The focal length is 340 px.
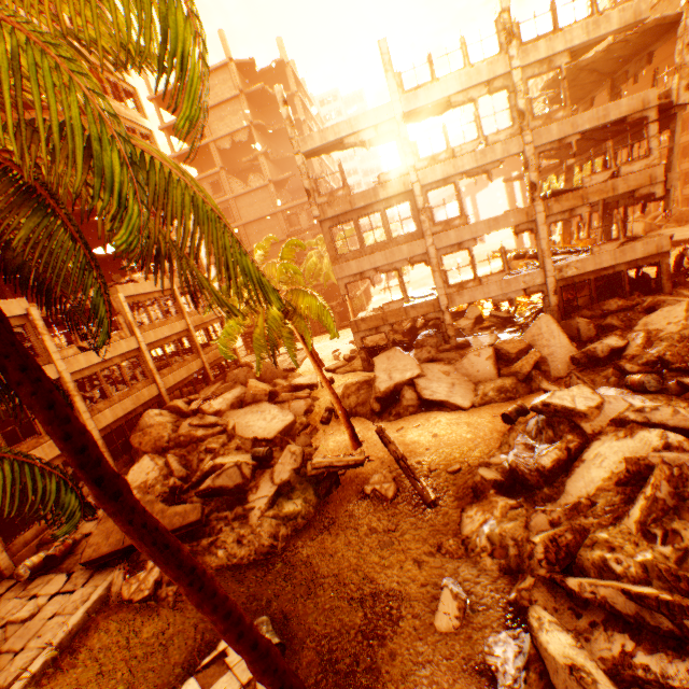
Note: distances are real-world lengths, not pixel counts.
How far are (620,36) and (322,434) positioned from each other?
2557cm

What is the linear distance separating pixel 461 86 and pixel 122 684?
73.3ft

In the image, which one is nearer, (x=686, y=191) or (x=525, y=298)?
(x=525, y=298)

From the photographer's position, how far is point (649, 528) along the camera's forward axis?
238 inches

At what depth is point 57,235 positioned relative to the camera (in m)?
3.56

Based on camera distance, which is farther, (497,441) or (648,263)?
(648,263)

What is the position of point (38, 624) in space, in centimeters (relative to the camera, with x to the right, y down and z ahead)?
(-834, 764, 938)

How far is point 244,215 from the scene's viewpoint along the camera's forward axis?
40.7m

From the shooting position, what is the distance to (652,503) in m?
6.18

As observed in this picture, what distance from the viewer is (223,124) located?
38.3m

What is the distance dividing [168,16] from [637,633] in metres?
9.04

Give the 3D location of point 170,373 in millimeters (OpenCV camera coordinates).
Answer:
(-11253, 1846, 22297)

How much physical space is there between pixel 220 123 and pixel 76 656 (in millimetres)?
44650

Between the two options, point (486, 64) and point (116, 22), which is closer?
point (116, 22)

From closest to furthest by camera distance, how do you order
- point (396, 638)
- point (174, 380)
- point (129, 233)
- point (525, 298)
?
point (129, 233)
point (396, 638)
point (174, 380)
point (525, 298)

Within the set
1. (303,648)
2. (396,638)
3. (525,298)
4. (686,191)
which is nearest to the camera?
(396,638)

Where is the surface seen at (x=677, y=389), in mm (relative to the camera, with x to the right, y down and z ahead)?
(9906, 1328, 10242)

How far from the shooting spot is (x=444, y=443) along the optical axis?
40.4 feet

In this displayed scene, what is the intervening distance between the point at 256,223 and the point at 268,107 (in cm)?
1391

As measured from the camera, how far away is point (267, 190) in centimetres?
3950

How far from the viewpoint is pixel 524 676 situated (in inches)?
219

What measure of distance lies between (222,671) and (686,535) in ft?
30.2

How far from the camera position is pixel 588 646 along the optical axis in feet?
17.1
